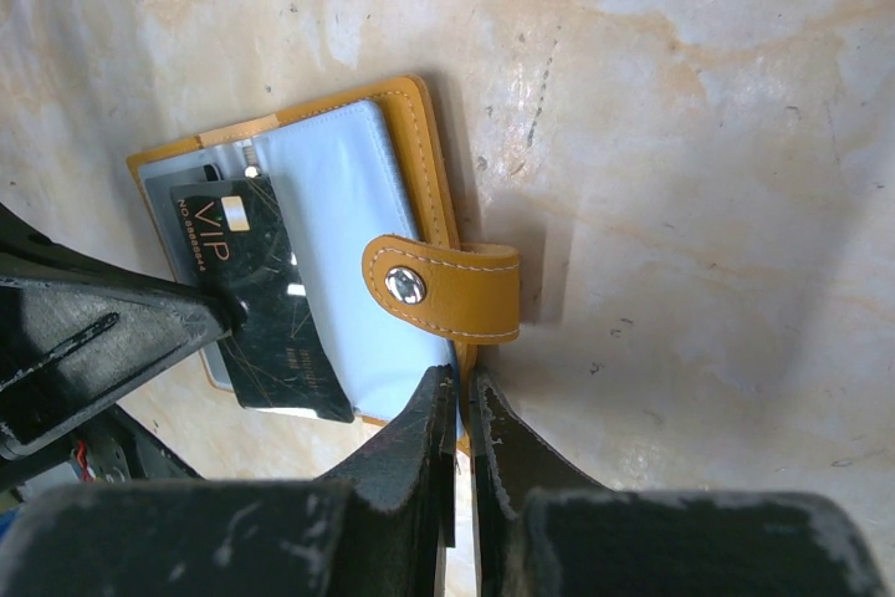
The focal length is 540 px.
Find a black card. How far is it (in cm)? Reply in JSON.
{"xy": [277, 366], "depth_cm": 19.1}
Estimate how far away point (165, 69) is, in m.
0.187
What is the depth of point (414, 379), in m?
0.157
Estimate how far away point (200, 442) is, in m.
0.291
